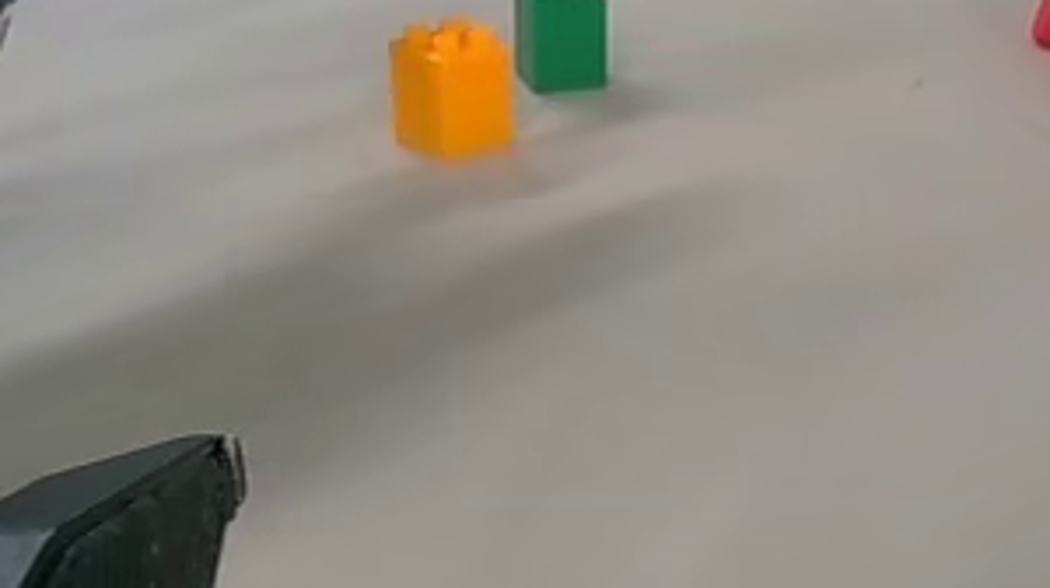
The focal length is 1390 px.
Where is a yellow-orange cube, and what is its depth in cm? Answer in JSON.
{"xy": [449, 71], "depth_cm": 46.9}
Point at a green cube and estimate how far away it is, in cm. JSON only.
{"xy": [558, 8], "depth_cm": 54.3}
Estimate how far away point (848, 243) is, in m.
0.431
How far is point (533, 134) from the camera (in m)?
0.513
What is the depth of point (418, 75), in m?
0.475
